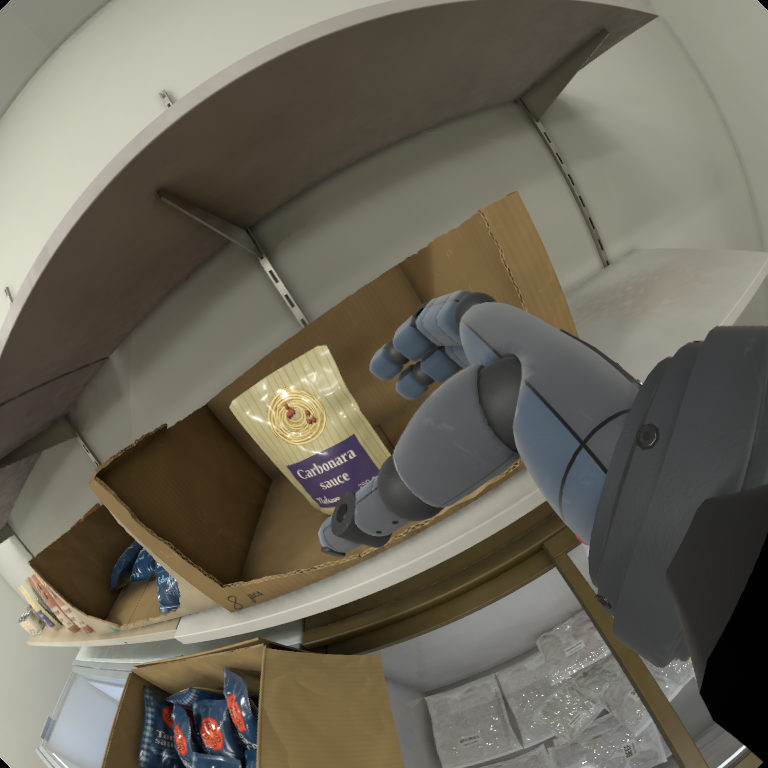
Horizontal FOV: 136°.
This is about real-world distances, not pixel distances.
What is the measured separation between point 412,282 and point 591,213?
45.8cm

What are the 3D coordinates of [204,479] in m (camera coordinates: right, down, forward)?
(-0.254, 0.135, 0.396)

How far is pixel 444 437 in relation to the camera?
7.5 cm

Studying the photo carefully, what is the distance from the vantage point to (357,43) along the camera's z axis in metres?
0.158

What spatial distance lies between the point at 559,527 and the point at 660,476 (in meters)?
0.555

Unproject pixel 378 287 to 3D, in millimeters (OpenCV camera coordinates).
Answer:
(-8, -139, 453)

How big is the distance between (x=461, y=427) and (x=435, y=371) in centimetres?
9.5

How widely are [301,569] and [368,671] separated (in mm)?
211

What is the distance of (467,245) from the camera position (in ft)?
0.956

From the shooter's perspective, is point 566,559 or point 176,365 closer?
point 566,559

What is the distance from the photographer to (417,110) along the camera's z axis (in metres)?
0.348

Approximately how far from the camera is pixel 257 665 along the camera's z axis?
0.333 meters

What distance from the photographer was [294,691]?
0.844 feet

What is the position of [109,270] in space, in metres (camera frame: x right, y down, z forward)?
(-0.311, -0.129, 0.257)

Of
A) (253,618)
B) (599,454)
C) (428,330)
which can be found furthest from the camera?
(253,618)

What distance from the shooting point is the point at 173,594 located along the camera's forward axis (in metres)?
0.314

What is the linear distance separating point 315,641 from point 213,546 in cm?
35.9

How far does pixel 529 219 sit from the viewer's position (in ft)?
0.676

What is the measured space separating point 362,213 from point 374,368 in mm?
422

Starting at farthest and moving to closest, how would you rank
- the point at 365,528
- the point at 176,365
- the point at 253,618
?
the point at 176,365, the point at 253,618, the point at 365,528

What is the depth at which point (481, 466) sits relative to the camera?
0.239 ft

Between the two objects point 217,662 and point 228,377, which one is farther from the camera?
point 228,377

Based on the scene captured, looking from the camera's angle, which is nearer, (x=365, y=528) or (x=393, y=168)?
(x=365, y=528)
